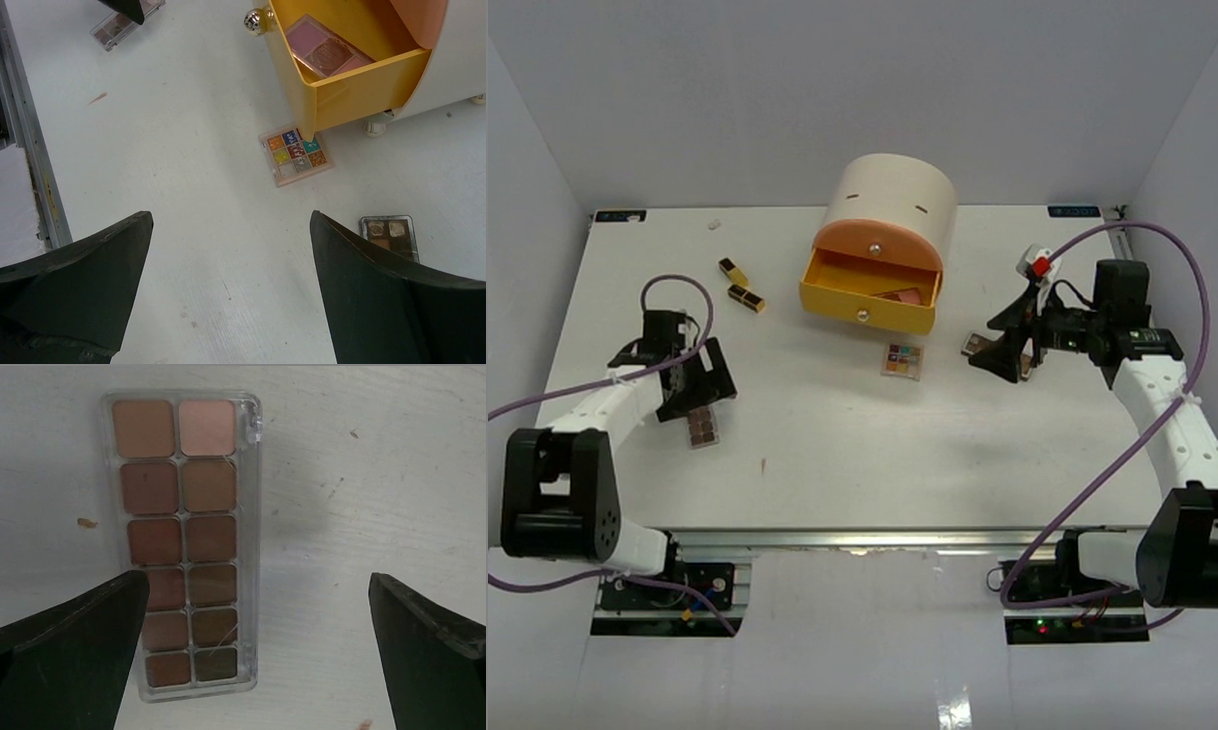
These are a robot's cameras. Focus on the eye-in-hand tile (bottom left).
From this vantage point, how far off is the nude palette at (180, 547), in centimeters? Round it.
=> 16 cm
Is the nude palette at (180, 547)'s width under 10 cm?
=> Yes
